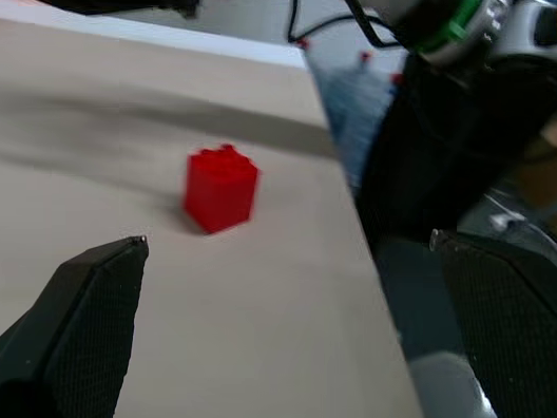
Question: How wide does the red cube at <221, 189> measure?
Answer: 4.1 centimetres.

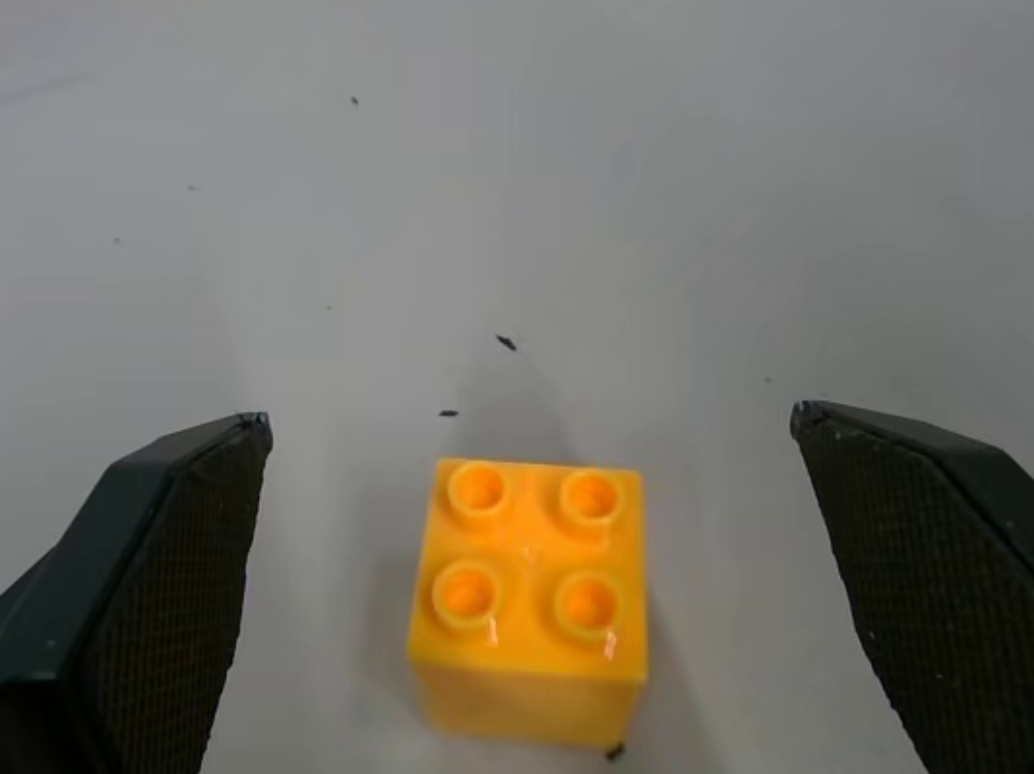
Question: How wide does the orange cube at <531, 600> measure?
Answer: 3.4 centimetres.

